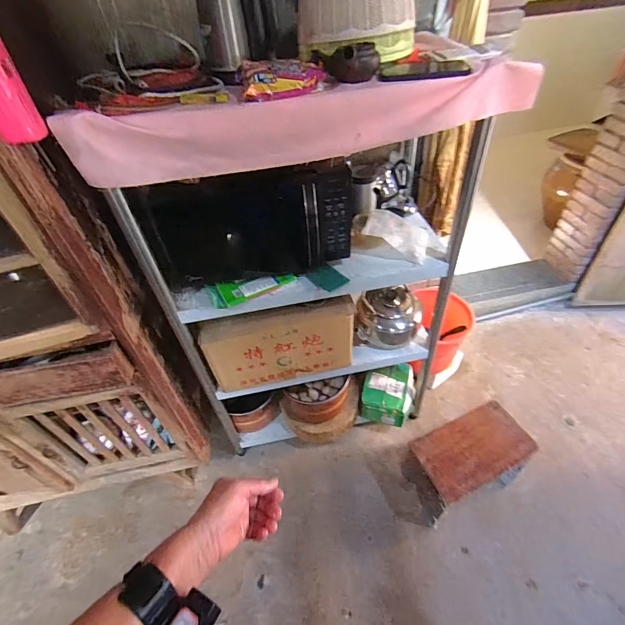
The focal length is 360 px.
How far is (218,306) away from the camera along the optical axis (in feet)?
2.989

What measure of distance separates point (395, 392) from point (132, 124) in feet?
3.951

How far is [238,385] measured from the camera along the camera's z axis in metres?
1.159

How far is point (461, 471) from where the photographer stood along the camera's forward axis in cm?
113.8

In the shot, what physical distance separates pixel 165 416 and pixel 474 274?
1.667 metres

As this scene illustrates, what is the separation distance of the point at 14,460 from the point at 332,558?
3.466 ft

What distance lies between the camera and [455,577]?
118.1 cm

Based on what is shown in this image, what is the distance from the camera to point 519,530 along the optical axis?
49.68 inches

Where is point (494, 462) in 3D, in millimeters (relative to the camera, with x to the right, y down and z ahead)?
(570, 470, 1126)

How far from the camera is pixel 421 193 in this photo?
1270 millimetres

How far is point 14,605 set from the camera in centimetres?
123.9

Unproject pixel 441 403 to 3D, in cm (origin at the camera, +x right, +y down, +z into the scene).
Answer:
(58.7, 41.2, 163.6)

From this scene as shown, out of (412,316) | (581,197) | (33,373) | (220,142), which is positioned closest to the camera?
(220,142)

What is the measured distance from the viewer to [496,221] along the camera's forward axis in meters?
2.512

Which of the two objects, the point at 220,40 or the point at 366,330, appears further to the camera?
the point at 366,330

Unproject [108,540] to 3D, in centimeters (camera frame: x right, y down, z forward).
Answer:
(-76.3, 85.2, 134.5)

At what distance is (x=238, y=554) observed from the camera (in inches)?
49.25

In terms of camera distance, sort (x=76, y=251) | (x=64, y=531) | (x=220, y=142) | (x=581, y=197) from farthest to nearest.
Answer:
(x=581, y=197), (x=64, y=531), (x=76, y=251), (x=220, y=142)

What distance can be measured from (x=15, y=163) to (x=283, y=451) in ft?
4.235

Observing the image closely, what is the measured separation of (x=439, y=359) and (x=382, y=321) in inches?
16.69

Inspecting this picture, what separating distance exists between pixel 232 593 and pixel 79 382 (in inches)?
33.73

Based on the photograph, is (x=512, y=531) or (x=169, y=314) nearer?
(x=169, y=314)
